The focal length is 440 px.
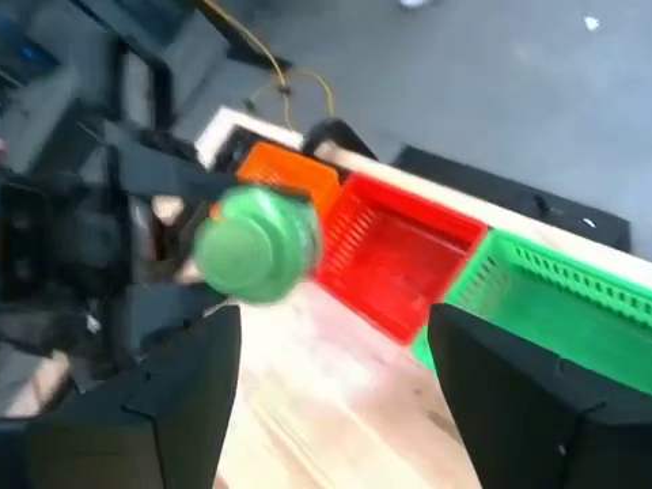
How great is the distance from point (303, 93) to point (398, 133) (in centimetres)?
68.1

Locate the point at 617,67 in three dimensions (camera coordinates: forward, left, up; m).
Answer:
(1.315, -0.842, 0.514)

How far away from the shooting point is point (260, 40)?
2.654 metres

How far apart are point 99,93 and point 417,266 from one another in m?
0.308

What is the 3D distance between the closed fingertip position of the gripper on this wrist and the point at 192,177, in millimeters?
109

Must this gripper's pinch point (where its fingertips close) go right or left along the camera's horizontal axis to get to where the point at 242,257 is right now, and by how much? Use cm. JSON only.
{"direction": "left", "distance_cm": 2.9}

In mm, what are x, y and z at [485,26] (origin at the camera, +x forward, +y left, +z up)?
(1678, -596, 818)

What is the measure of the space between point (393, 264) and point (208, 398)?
0.365 m

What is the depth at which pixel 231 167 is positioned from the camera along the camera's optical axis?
635 millimetres

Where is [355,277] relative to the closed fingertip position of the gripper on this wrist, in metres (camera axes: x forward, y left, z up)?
(0.340, -0.025, -0.015)

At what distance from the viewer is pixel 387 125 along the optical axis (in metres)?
1.736

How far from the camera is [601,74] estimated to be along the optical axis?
133.4 centimetres

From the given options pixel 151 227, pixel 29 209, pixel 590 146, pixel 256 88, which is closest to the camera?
pixel 29 209

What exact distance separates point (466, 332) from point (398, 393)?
31.0 centimetres

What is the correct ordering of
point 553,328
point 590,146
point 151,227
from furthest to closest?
point 590,146, point 553,328, point 151,227

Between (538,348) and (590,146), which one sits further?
(590,146)

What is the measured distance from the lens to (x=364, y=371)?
403 millimetres

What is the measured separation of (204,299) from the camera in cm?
18.5

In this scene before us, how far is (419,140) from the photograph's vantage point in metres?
1.614

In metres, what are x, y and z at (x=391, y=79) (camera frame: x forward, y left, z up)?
(1.840, -0.270, 0.684)

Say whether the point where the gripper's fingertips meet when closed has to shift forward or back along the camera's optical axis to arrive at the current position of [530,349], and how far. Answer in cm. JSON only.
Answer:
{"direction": "back", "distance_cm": 2.9}

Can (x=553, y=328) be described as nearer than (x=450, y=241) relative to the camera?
Yes

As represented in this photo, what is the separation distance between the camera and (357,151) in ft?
1.848

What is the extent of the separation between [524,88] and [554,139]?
23.8 cm

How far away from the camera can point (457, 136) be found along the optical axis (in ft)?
5.005

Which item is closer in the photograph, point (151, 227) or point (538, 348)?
point (538, 348)

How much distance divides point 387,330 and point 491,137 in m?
1.264
